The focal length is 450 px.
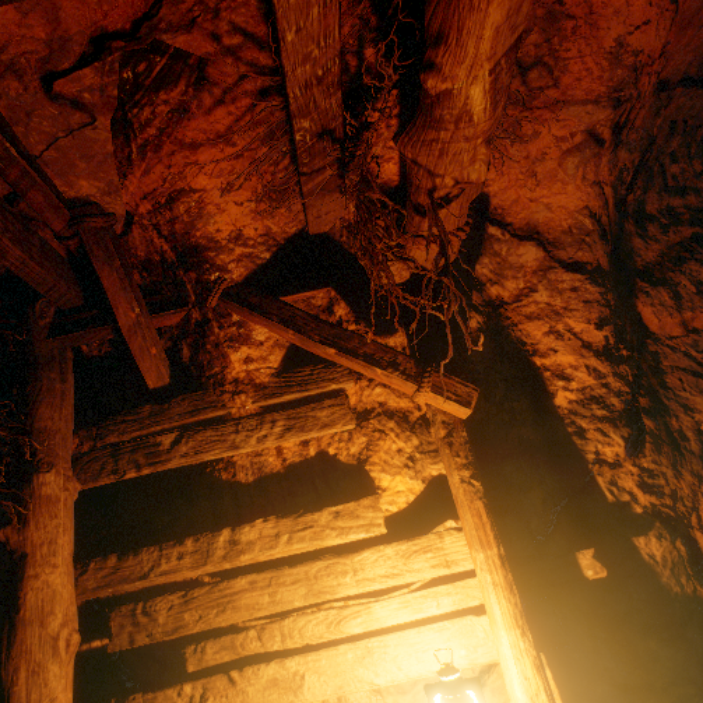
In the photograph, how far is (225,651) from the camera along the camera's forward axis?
2547mm

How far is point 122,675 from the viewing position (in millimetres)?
2831

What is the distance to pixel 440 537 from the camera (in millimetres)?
2793

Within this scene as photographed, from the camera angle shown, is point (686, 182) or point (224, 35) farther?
point (686, 182)

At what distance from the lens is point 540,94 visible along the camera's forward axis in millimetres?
2883

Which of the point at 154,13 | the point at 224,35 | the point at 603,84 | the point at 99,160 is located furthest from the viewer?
the point at 603,84

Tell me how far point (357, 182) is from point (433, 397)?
4.73 feet

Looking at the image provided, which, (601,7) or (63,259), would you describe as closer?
(601,7)

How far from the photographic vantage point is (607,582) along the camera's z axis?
3024 mm

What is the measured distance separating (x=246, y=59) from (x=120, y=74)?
0.62m

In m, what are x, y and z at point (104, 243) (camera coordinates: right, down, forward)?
(-1.56, -0.67, 2.72)

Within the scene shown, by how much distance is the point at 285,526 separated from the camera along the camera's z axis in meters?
2.80

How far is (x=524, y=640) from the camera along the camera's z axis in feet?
7.72

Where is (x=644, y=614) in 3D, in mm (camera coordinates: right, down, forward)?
(1877, 1702, 2968)

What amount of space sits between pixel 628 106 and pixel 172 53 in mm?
2724

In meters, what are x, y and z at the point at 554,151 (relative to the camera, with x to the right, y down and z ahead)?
(1.31, -1.30, 3.10)

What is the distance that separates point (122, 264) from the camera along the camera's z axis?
283 centimetres

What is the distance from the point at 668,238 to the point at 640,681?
126 inches

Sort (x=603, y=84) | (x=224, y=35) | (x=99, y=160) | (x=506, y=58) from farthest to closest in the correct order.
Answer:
(x=603, y=84) > (x=99, y=160) > (x=224, y=35) > (x=506, y=58)

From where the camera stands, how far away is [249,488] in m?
3.02

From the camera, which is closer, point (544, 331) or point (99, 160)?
point (99, 160)

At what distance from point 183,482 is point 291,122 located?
8.17 ft

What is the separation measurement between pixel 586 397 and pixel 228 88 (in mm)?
3004
